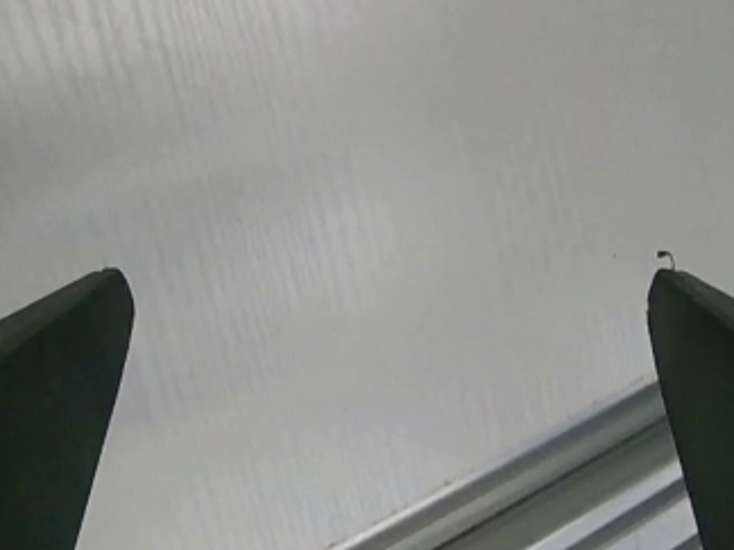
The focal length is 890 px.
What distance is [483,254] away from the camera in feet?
0.941

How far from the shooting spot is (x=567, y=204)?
29.7 cm

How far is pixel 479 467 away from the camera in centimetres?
30.9

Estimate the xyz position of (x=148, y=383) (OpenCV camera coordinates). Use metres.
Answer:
(-0.062, 0.030, 0.246)

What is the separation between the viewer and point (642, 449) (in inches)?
13.68

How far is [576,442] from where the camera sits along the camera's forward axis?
329mm

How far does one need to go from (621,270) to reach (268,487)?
0.143 metres

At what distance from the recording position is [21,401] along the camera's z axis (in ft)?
0.360

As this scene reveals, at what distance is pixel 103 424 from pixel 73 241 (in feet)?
0.328

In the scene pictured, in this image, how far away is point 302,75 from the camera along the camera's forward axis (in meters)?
0.243

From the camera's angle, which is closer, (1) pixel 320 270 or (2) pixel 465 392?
(1) pixel 320 270

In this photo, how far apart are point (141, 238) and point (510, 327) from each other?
0.128 metres

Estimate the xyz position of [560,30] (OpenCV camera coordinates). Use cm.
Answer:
(6.0, -7.8, 27.9)

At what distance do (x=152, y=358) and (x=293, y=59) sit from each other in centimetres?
9.0

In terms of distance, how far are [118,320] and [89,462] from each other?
24mm

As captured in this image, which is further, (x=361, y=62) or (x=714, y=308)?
(x=361, y=62)

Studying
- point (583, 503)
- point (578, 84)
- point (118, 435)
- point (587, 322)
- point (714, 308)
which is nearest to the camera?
point (714, 308)

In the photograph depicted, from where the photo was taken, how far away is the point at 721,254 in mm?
339

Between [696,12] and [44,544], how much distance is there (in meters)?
0.273

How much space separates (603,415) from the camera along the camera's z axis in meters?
0.331

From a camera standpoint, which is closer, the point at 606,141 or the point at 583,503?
the point at 606,141

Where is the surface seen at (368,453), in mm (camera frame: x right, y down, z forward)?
(-2, 57, 286)

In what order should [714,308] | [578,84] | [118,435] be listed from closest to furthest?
[714,308] → [118,435] → [578,84]
